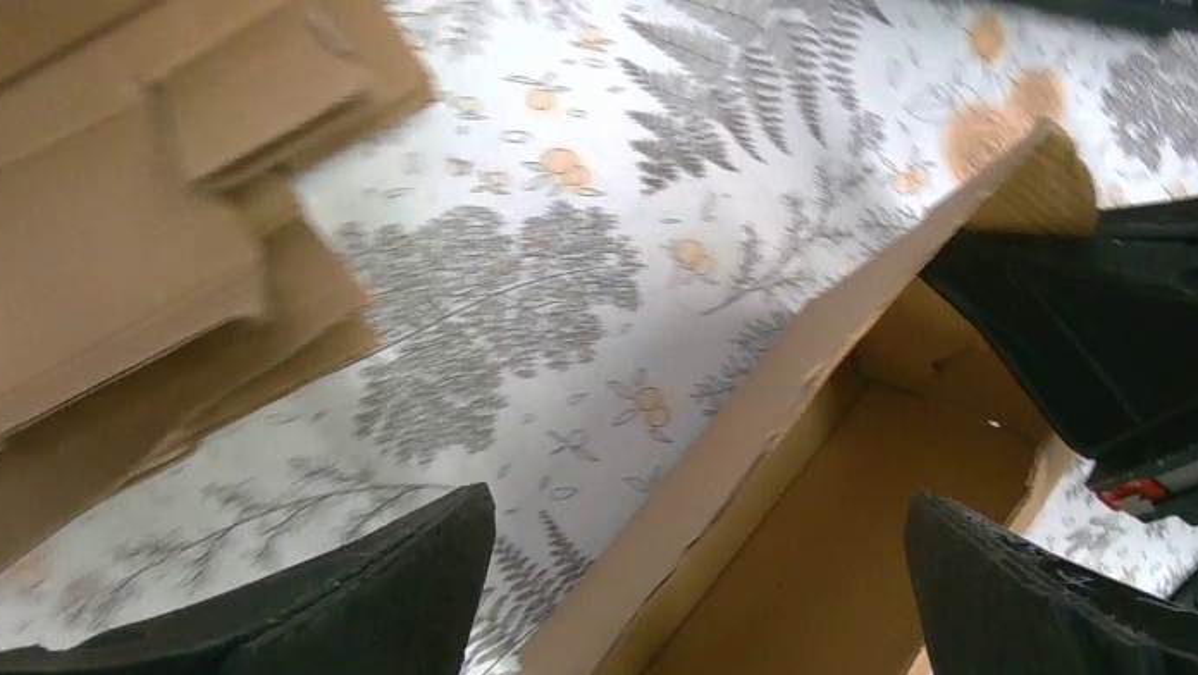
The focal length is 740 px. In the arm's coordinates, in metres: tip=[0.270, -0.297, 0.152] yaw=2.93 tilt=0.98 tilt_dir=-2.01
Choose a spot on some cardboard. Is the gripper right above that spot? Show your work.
Cardboard: pixel (727, 662)
Going straight down, the gripper lands at: (584, 494)
Offset right in the picture ≈ 0.043 m
Offset up in the picture ≈ -0.057 m
Picture right, in the arm's axes = (cos(yaw), sin(yaw)) = (cos(2.93), sin(2.93)) = (-0.978, 0.210)
Picture up, in the arm's axes = (-sin(yaw), cos(yaw)) = (-0.210, -0.978)
Move = offset right × picture right + offset up × picture up = 0.043 × (-0.978, 0.210) + (-0.057) × (-0.210, -0.978) = (-0.030, 0.065) m
Target = tip + move = (0.270, -0.297) + (-0.030, 0.065) = (0.240, -0.232) m
Distance to move = √((-0.030)² + 0.065²) = 0.072 m
Lined up (within 0.02 m)? 0.072 ≥ 0.02, so no
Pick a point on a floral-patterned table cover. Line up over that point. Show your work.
Floral-patterned table cover: pixel (670, 154)
Going straight down, the gripper lands at: (584, 494)
Offset right in the picture ≈ 0.030 m
Offset up in the picture ≈ 0.134 m
Picture right, in the arm's axes = (cos(yaw), sin(yaw)) = (cos(2.93), sin(2.93)) = (-0.978, 0.210)
Picture up, in the arm's axes = (-sin(yaw), cos(yaw)) = (-0.210, -0.978)
Move = offset right × picture right + offset up × picture up = 0.030 × (-0.978, 0.210) + 0.134 × (-0.210, -0.978) = (-0.057, -0.125) m
Target = tip + move = (0.270, -0.297) + (-0.057, -0.125) = (0.213, -0.422) m
Distance to move = √((-0.057)² + (-0.125)²) = 0.137 m
Lined up before moving (within 0.02 m)? 0.137 ≥ 0.02, so no
